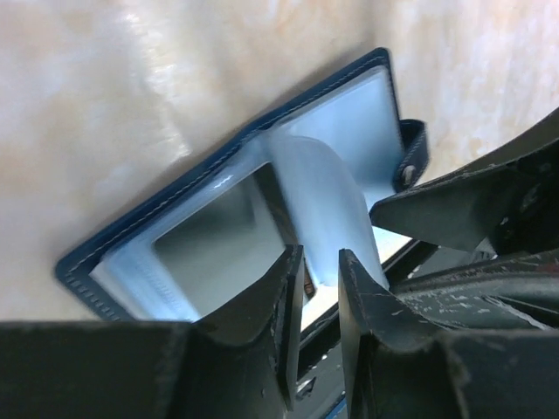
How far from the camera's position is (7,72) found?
10.0 cm

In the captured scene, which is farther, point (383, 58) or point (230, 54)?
point (383, 58)

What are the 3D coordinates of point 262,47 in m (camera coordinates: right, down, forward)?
(-0.006, -0.061, 0.143)

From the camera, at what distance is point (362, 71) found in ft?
0.529

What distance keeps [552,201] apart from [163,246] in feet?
0.551

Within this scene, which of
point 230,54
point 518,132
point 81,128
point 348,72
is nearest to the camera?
point 81,128

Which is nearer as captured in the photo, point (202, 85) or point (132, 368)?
point (132, 368)

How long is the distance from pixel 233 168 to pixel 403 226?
0.086 m

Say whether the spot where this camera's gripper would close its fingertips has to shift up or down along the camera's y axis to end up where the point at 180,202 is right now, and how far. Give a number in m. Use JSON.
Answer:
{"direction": "up", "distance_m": 0.022}

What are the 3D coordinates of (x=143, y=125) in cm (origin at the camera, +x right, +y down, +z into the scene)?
(-4.3, -2.7, 12.5)

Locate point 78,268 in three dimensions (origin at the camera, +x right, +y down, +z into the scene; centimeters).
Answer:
(-6.1, 1.8, 12.1)

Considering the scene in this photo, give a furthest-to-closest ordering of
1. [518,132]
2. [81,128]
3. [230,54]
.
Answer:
[518,132] → [230,54] → [81,128]

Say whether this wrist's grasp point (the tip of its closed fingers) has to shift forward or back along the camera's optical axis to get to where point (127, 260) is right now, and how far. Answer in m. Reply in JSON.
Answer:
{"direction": "back", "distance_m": 0.022}

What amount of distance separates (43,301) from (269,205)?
0.267 feet

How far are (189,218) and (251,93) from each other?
5.3cm

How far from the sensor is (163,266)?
0.135 m

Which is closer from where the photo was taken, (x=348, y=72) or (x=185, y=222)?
(x=185, y=222)

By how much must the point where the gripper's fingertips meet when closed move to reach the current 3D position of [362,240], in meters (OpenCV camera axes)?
(0.021, -0.006, 0.012)

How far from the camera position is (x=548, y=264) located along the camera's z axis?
4.51 inches

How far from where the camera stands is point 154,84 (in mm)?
123

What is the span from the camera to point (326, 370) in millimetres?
254

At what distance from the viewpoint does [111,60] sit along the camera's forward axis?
11.3cm

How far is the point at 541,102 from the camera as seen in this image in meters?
0.382

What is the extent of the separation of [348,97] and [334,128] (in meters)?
0.015

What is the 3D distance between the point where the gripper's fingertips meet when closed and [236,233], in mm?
33

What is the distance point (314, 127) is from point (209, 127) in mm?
43

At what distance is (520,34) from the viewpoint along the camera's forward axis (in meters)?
0.290
